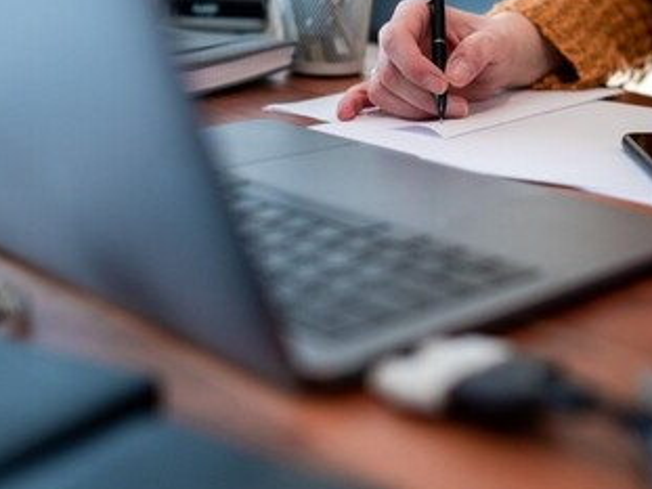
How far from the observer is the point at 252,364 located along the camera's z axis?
37 centimetres

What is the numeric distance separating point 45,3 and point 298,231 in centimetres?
19

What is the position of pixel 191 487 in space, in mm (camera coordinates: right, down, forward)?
(-35, 64, 288)

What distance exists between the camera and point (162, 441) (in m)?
0.31

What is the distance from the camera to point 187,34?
1055mm

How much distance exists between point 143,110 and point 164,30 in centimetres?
3

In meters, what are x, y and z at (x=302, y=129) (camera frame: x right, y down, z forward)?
(-0.01, -0.08, 0.74)

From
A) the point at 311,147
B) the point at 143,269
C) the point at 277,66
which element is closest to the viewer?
the point at 143,269

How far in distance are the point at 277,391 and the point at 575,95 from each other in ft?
1.96

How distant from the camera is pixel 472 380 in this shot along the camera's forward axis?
35 centimetres

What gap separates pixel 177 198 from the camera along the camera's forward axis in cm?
32

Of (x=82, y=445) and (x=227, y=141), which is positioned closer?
(x=82, y=445)

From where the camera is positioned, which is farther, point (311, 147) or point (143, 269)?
point (311, 147)

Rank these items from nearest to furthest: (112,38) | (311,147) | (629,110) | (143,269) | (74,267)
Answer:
(112,38)
(143,269)
(74,267)
(311,147)
(629,110)

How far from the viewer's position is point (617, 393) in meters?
0.37

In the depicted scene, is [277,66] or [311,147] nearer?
[311,147]

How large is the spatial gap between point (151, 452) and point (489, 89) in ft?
2.04

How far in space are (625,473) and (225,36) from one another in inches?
31.7

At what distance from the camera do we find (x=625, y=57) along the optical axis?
41.6 inches

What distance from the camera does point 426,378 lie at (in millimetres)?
353

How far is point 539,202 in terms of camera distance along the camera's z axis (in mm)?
551

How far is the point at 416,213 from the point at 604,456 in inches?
8.8

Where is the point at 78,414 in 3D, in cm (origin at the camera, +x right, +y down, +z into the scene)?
(-7, 5, 33)
